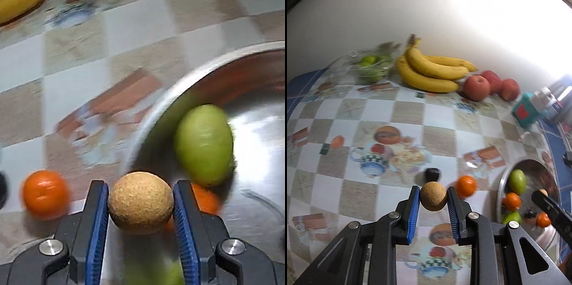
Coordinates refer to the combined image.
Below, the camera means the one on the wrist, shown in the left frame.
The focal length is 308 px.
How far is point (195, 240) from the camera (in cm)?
8.3
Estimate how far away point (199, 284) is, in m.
0.069
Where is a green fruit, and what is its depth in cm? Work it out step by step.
Pixel: (204, 145)
Edges: (202, 105), (205, 188)
Span in pixels = sqrt((205 - 202)**2 + (188 - 105)**2) = 83 px
Physical span ~ 5.3 cm
Depth = focal length * physical span / span in pixels = 308 * 5.3 / 83 = 19.7 cm
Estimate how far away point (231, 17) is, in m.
0.260
